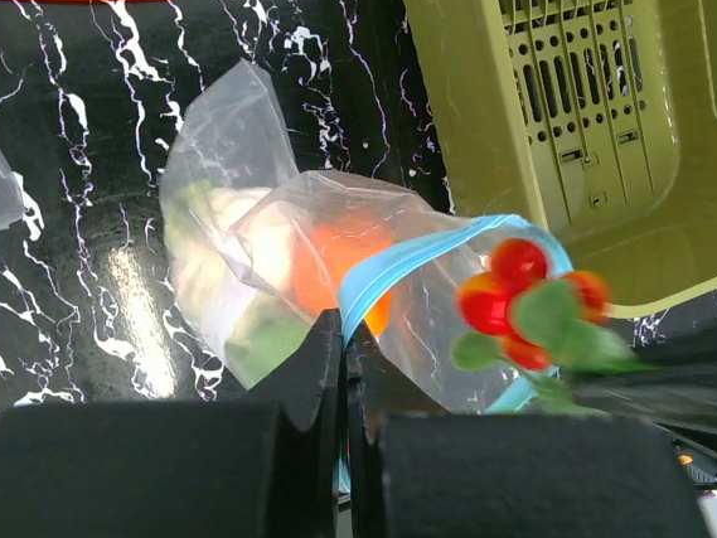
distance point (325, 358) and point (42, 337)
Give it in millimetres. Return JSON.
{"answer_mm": 370}

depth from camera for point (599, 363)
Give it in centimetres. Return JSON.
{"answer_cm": 16.2}

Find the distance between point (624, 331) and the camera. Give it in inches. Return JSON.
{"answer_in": 20.7}

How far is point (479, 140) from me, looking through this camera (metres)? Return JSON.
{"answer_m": 0.329}

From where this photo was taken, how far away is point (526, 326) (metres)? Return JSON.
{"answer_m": 0.177}

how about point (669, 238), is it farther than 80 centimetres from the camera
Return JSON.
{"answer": false}

